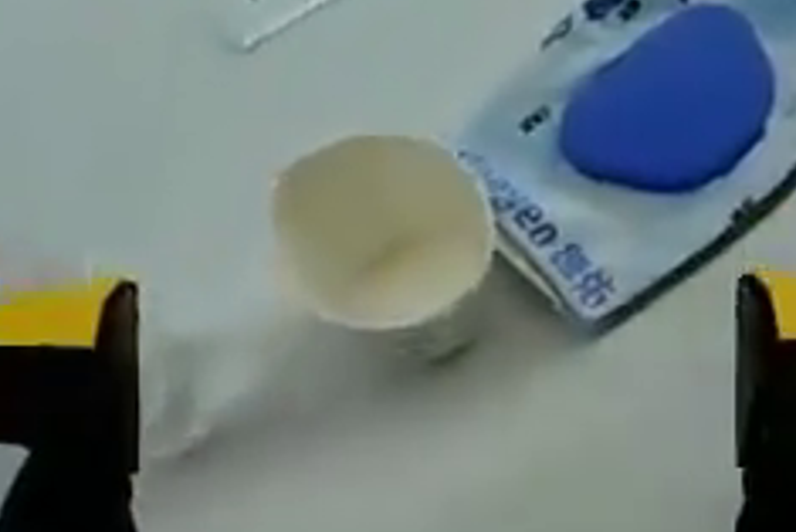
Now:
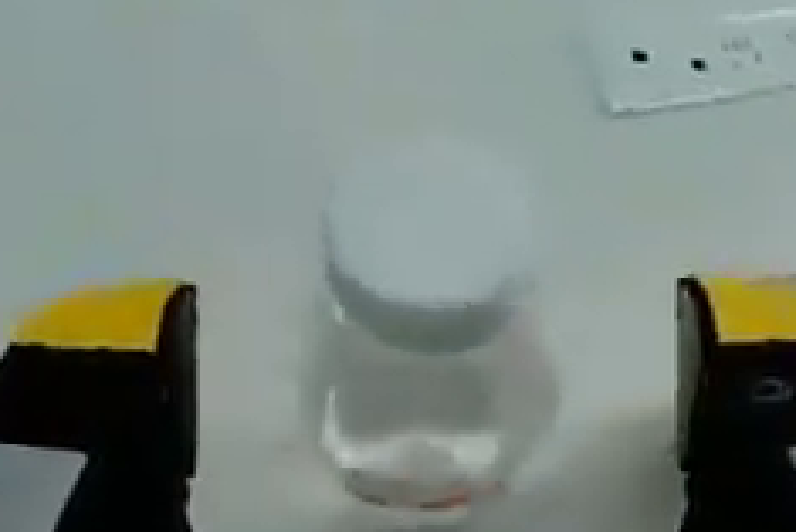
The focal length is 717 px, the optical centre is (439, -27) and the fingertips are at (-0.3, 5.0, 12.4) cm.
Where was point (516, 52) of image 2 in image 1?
[156, 34]
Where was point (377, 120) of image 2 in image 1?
[67, 140]
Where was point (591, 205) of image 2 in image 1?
[231, 142]
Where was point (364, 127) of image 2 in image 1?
[59, 150]
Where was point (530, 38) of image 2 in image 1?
[166, 16]
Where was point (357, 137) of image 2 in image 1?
[56, 161]
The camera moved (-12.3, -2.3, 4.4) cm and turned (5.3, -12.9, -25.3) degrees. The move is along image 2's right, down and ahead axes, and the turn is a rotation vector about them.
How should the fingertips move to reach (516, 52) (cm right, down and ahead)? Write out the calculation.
Match in image 1: (156, 34)
Lens distortion: too large to triangulate
Estimated depth ≈ 36.6 cm
Right of the camera = (x - centre x) · depth / focal length = (516 - 439) · 36.6 / 717 = 3.9 cm
Down from the camera = (y - centre y) · depth / focal length = (52 - (-27)) · 36.6 / 717 = 4.0 cm
Offset = (right, down, depth) - fingertips = (3.9, 4.0, 36.6) - (-0.3, 5.0, 12.4) = (4.2, -1.0, 24.2) cm
Between the fingers? no
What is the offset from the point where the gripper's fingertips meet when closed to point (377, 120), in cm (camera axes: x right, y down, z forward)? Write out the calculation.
Match in image 1: (67, 140)
Lens distortion: too large to triangulate
Estimated depth ≈ 33.0 cm
Right of the camera = (x - centre x) · depth / focal length = (377 - 439) · 33.0 / 717 = -2.9 cm
Down from the camera = (y - centre y) · depth / focal length = (120 - (-27)) · 33.0 / 717 = 6.8 cm
Offset = (right, down, depth) - fingertips = (-2.9, 6.8, 33.0) - (-0.3, 5.0, 12.4) = (-2.6, 1.8, 20.6) cm
Between the fingers? no
